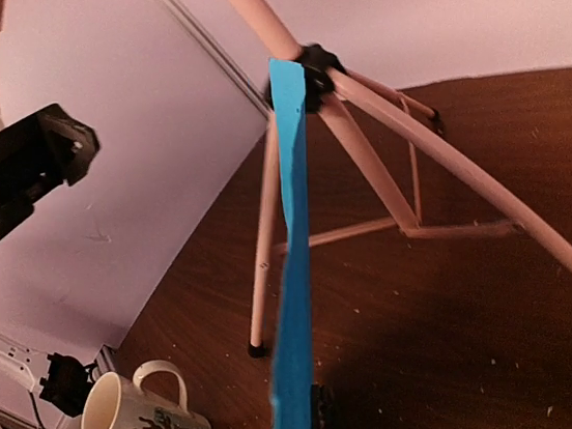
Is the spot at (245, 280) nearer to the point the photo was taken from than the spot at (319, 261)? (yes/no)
No

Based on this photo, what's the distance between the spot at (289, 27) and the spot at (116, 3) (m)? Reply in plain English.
approx 0.419 m

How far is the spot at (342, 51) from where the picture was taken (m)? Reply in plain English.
That's 0.619 m.

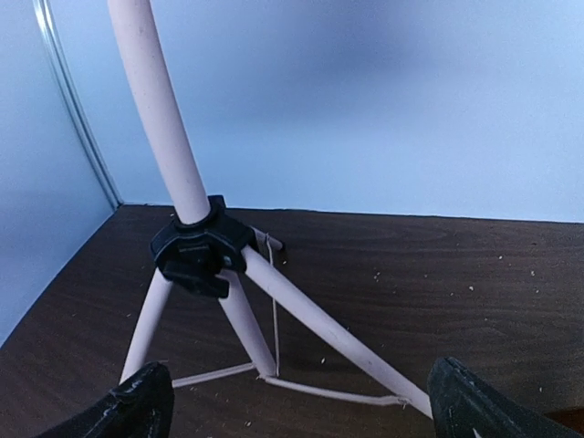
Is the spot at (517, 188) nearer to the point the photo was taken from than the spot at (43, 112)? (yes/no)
Yes

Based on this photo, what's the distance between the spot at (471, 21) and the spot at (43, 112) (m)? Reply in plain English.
approx 0.844 m

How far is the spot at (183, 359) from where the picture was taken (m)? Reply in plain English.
That's 0.358 m.

